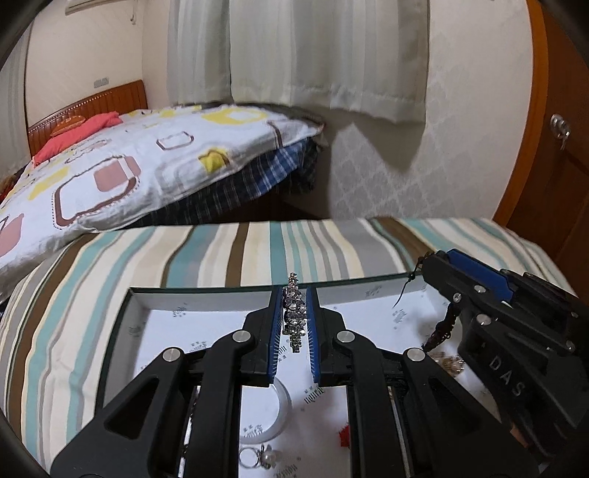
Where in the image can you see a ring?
[248,457]

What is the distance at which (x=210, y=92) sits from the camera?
3.010 feet

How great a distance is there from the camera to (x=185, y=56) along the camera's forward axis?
0.855 meters

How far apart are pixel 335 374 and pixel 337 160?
0.884 meters

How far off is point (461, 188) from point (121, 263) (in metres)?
0.893

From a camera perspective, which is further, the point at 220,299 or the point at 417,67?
the point at 417,67

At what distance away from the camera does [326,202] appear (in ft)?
3.313

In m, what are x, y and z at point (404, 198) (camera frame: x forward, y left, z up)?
(0.758, -0.404, 0.143)

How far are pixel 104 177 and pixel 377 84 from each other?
79.2cm

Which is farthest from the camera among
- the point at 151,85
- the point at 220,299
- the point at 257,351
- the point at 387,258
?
the point at 151,85

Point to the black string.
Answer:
(443, 325)

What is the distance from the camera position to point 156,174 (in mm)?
469

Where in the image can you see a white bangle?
(280, 415)

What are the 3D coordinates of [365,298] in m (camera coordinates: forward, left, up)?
(0.223, -0.073, -0.064)

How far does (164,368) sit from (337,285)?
17.3 cm

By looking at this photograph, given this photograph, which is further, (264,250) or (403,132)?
(403,132)

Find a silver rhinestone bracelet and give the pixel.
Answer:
(293, 312)

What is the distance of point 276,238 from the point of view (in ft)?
1.023

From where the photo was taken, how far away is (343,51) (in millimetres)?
547

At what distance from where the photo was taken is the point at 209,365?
0.058 meters

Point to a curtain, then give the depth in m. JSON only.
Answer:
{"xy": [295, 55], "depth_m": 0.580}

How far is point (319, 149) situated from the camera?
34.19 inches

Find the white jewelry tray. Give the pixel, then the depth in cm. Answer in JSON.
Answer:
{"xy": [206, 294], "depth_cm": 19.3}
